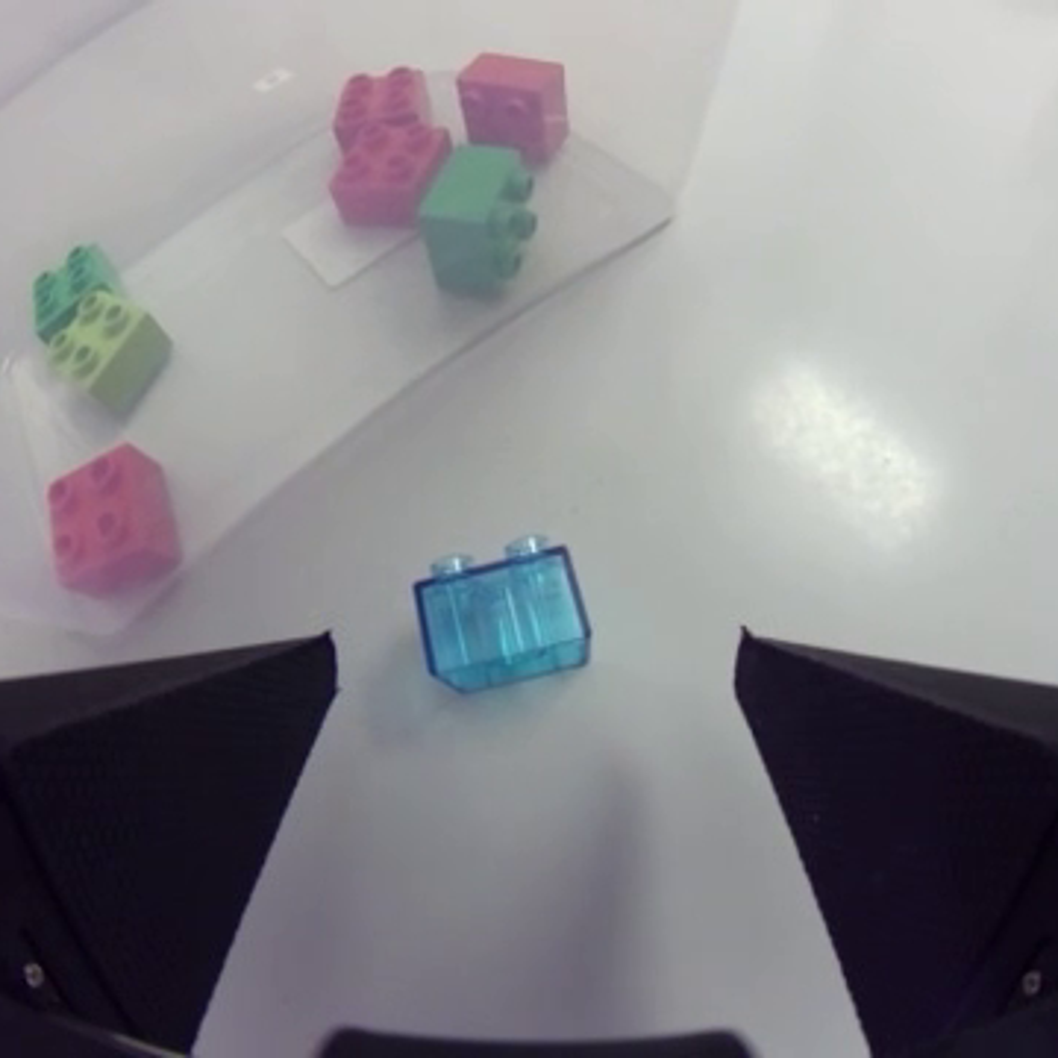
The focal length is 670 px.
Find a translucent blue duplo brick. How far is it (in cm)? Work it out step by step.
Pixel: (509, 618)
Edges: (421, 634), (579, 597)
Size in pixels = sqrt((579 - 421)^2 + (634 - 597)^2) = 162 px
True size ≈ 3.1 cm
Depth = focal length * true size / size in pixels = 670 * 3.1 / 162 = 12.8 cm
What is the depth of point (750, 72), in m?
0.239
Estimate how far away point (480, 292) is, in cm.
17.2
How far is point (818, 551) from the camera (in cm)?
15.6
